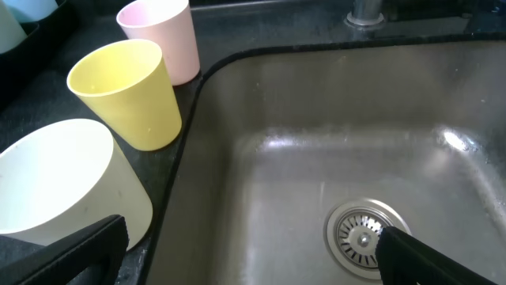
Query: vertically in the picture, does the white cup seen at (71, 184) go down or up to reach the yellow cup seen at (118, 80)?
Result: Up
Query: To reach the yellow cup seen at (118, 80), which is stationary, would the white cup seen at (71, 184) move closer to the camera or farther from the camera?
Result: Farther
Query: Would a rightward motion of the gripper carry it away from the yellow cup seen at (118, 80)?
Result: Yes
